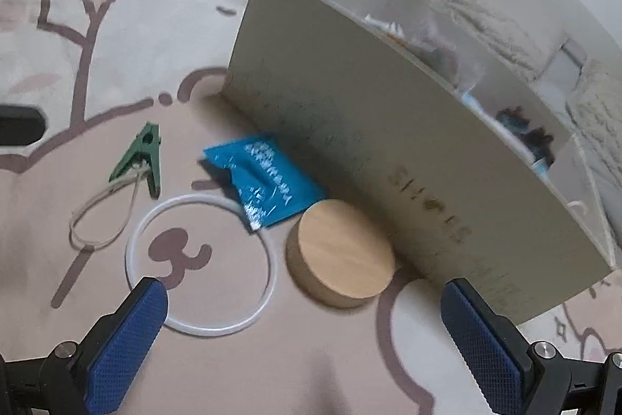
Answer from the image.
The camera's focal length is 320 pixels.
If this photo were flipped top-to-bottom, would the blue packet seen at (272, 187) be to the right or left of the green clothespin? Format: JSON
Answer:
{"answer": "right"}
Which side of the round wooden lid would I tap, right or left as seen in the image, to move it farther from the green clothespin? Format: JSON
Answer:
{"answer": "left"}
